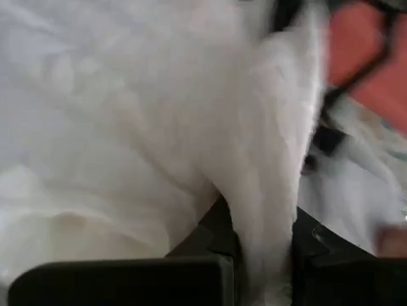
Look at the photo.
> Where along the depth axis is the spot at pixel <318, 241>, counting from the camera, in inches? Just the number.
2.5
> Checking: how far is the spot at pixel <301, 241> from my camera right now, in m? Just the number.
0.063
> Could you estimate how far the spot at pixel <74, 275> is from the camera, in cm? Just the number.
3.7
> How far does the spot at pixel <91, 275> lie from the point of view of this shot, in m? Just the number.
0.036
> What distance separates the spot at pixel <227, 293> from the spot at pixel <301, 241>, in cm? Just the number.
3.4
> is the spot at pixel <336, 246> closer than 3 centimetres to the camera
no
